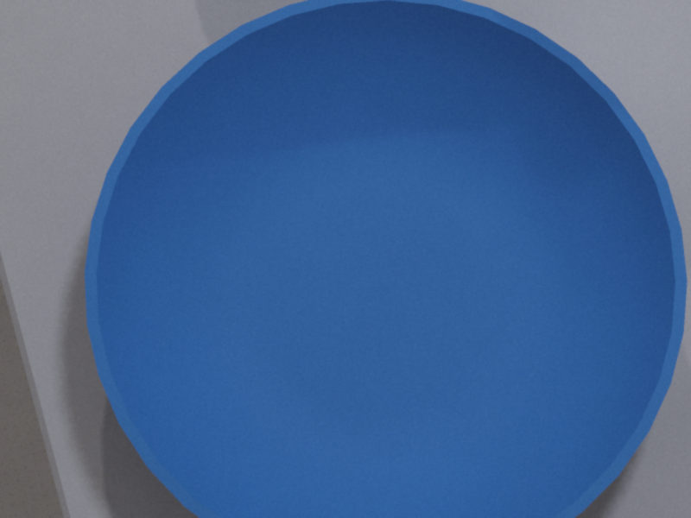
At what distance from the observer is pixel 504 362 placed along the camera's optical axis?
1.581 ft

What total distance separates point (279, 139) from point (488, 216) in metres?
0.06

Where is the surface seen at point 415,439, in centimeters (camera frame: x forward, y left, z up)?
(47.8, -1.9, -4.8)

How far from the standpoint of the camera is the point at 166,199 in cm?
47.7

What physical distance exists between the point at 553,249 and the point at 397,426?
0.06 m

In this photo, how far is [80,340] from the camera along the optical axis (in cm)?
48.8

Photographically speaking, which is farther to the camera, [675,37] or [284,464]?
[675,37]

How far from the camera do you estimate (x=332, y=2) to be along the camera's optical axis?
472mm

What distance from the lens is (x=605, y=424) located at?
1.511 ft

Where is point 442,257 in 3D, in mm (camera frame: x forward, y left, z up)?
(487, -26, 0)

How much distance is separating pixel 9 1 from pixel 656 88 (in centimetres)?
18.0

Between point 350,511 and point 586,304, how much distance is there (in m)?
0.08

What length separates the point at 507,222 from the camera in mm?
489

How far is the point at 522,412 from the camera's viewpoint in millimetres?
476

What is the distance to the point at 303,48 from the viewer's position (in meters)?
0.48

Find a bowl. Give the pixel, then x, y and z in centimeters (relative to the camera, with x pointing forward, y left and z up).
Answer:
(385, 271), at (48.7, -1.1, -0.3)
